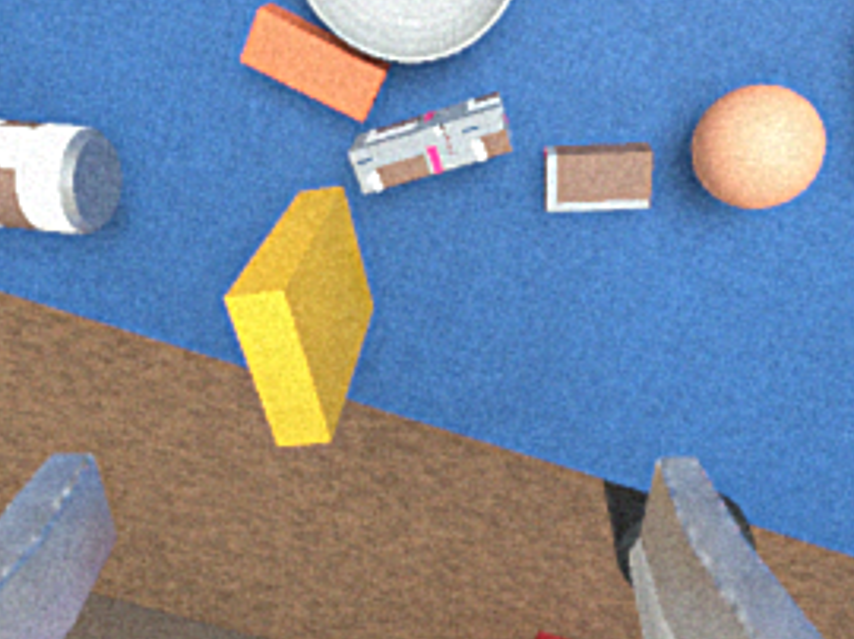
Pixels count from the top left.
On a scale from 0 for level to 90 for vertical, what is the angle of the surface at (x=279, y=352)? about 1 degree
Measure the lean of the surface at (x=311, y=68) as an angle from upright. about 90 degrees
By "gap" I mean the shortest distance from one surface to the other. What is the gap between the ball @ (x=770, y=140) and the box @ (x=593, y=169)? about 1.8 centimeters
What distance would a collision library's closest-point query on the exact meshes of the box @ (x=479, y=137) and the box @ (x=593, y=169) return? about 1.9 centimeters
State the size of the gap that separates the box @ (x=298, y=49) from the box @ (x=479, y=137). about 0.9 centimeters
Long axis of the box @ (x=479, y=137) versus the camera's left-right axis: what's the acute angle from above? about 19 degrees
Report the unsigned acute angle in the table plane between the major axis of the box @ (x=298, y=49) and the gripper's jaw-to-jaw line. about 25 degrees
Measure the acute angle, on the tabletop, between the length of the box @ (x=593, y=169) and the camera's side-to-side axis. about 5 degrees
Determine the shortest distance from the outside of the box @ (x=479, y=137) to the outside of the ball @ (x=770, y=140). about 8.5 centimeters
